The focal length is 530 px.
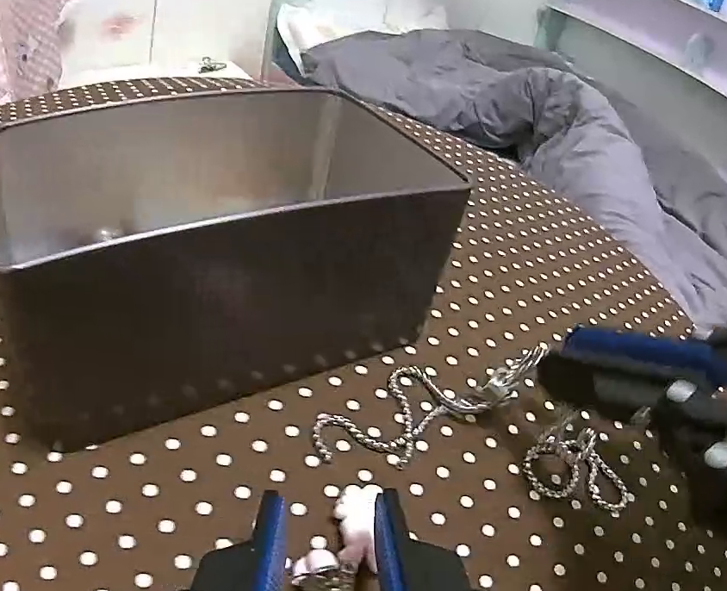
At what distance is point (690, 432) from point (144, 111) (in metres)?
0.200

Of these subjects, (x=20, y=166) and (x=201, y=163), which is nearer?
(x=20, y=166)

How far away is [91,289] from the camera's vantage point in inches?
4.29

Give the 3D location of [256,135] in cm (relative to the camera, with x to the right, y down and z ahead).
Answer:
(-4.3, -6.7, 21.2)

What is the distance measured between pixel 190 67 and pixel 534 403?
5.087 feet

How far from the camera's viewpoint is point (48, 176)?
0.168m

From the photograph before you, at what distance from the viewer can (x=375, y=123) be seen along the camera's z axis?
0.663ft

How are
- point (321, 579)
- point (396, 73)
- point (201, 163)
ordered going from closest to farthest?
point (321, 579), point (201, 163), point (396, 73)

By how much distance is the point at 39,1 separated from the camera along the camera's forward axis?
0.952 m

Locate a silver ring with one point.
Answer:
(346, 544)

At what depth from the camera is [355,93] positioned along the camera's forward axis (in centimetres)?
129.4

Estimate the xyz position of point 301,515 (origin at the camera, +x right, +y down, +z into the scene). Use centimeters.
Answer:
(-1.7, 6.0, 13.6)

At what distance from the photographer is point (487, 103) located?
1171mm

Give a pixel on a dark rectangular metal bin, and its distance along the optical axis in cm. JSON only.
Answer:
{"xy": [224, 289], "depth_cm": 13.2}

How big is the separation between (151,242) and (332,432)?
0.273 ft

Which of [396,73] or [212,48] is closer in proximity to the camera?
[396,73]

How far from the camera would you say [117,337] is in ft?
0.398

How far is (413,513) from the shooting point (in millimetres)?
145

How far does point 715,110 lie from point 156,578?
185.1 centimetres
